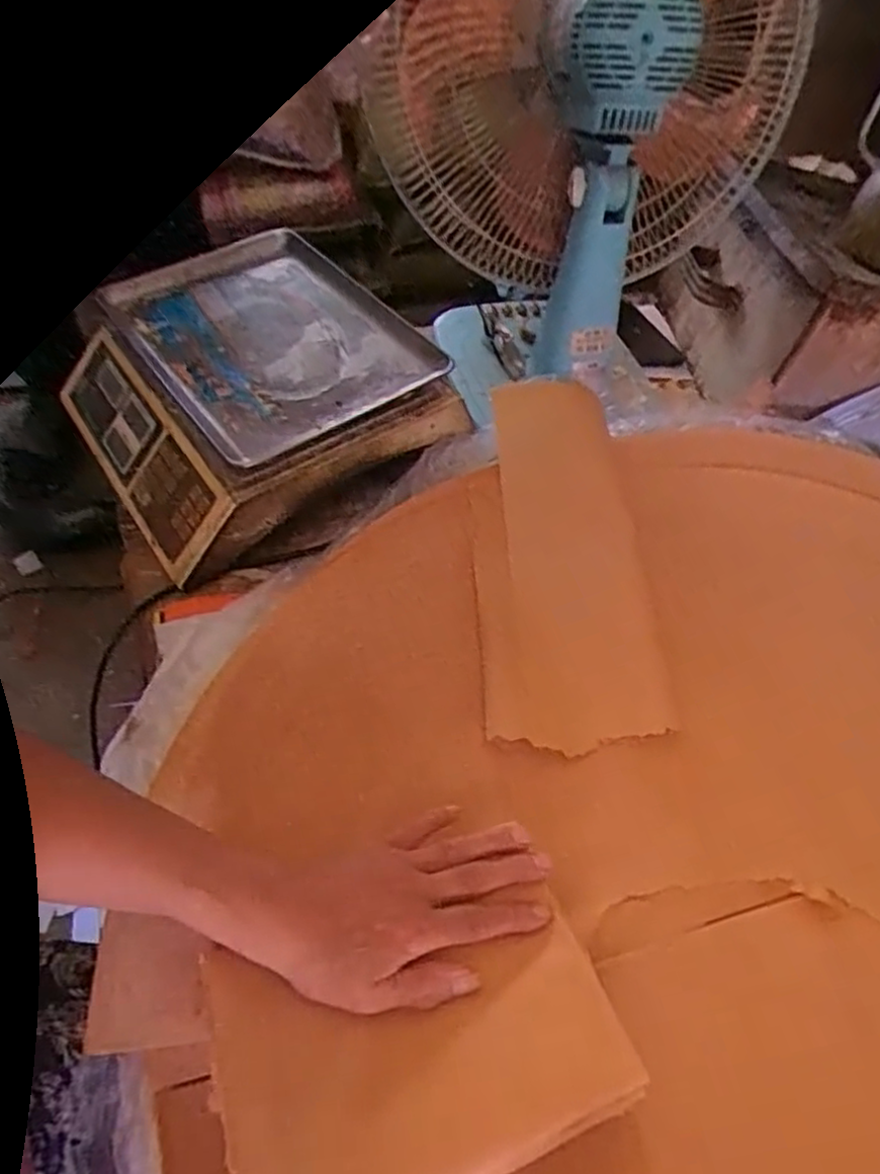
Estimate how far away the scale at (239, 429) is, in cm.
72.1
